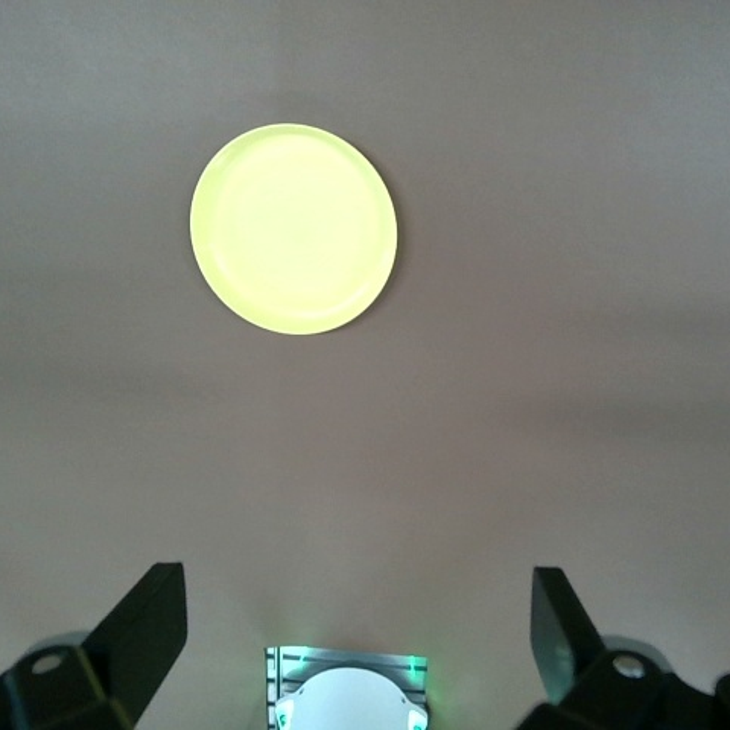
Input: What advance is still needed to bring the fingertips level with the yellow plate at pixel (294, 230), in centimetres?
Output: 39.7cm.
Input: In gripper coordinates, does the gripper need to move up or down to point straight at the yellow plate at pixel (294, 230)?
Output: Up.
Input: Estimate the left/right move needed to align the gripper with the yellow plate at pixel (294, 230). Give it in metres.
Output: 0.086m left.
